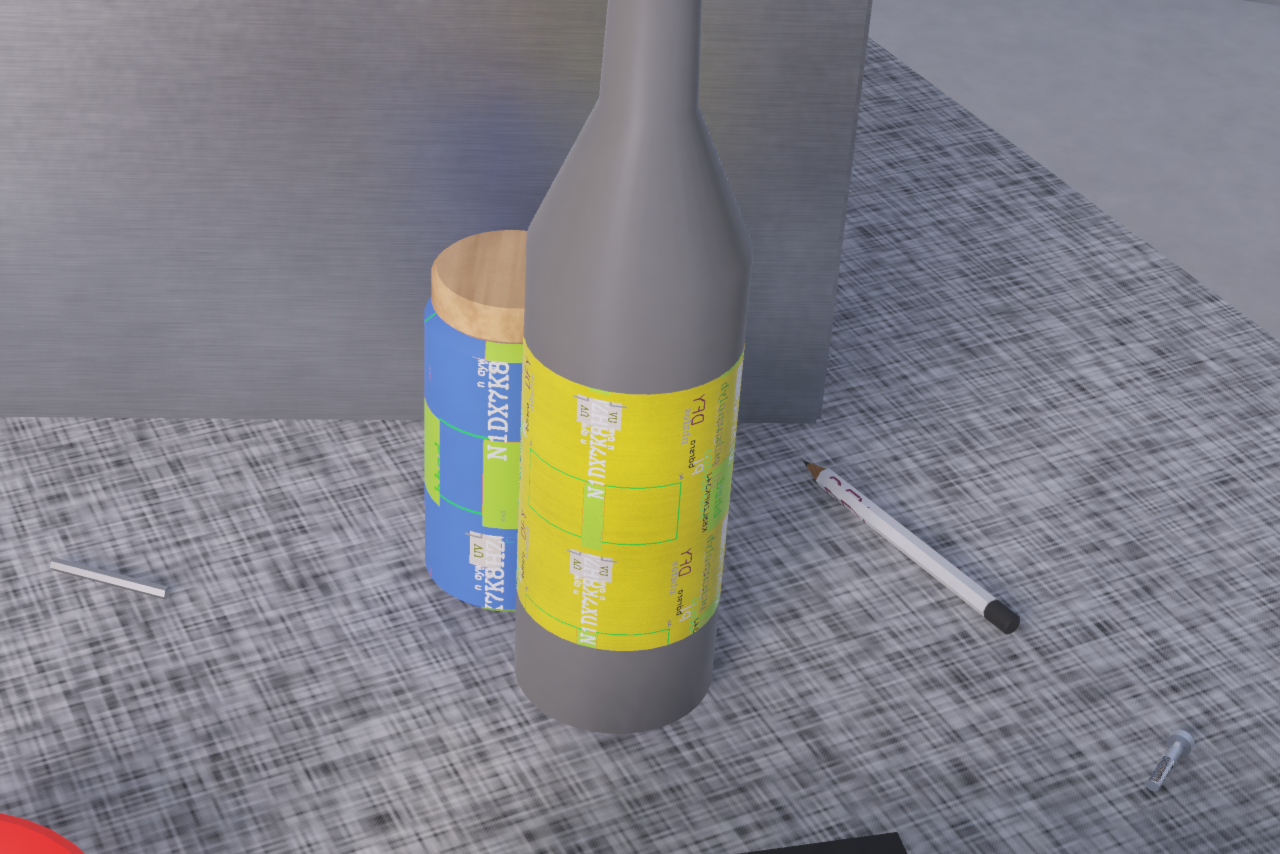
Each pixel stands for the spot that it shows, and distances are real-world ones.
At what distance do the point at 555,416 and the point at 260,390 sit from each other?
0.255 meters

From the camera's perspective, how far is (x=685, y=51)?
661 mm

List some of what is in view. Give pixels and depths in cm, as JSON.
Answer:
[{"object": "pencil", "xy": [916, 549], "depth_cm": 87.5}]

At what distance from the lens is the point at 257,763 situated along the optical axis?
76.2 centimetres

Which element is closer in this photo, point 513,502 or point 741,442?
point 513,502

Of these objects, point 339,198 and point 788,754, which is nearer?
point 788,754

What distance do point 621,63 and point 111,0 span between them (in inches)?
10.35

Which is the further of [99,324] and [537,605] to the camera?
[99,324]

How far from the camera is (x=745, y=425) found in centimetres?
95.7

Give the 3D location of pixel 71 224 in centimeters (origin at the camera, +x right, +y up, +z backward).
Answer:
(-23.5, 8.4, -88.0)

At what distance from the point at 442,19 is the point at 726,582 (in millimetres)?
251

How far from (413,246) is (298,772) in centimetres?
24.3

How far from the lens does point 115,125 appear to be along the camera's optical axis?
0.856 m

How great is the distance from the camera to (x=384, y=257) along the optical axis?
898 millimetres

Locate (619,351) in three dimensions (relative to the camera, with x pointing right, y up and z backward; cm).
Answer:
(-0.7, 2.4, -69.2)

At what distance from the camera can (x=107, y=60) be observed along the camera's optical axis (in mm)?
840

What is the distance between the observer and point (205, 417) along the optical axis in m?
0.938

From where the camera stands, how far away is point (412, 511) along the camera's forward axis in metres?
0.890
